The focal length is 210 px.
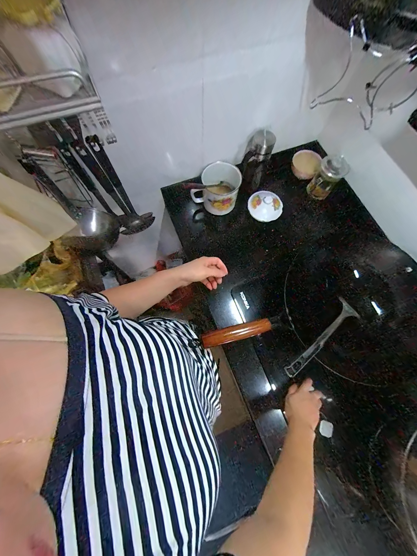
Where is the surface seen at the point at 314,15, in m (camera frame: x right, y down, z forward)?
(0.212, -0.524, 0.411)

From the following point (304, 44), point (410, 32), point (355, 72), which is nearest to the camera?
point (410, 32)

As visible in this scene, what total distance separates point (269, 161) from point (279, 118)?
122 mm

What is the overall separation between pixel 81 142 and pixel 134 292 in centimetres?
28.3

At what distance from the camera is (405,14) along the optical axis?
1.070ft

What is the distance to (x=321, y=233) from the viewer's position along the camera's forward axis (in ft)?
2.15

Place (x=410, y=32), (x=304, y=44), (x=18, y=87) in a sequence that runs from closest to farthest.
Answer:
1. (x=18, y=87)
2. (x=410, y=32)
3. (x=304, y=44)

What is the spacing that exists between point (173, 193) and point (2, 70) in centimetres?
48.3

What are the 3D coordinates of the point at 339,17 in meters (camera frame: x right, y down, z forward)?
(0.267, -0.532, 0.421)

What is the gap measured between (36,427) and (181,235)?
30.33 inches

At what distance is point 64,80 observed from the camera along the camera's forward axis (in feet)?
0.89

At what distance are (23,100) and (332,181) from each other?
0.75 meters

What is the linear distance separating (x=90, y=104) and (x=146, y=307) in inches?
14.32

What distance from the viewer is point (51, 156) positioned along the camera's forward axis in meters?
0.36

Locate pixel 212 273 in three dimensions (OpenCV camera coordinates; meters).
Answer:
(0.009, -0.011, 0.474)

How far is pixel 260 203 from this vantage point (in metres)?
0.71

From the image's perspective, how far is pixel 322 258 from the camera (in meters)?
0.65

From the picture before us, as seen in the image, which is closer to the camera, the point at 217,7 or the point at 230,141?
the point at 217,7

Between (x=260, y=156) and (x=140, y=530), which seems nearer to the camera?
(x=140, y=530)

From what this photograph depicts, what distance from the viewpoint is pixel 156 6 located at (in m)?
0.29

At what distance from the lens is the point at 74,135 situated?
0.33 metres

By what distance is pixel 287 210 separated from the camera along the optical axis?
2.338ft

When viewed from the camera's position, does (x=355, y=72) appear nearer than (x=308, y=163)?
Yes
